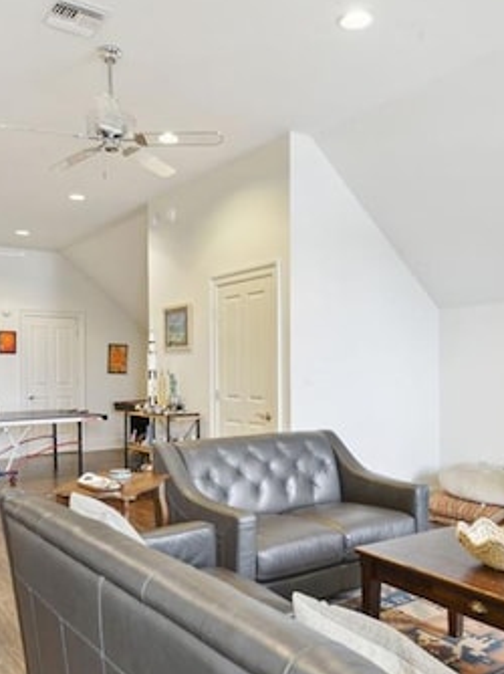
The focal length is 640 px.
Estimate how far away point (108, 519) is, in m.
2.10
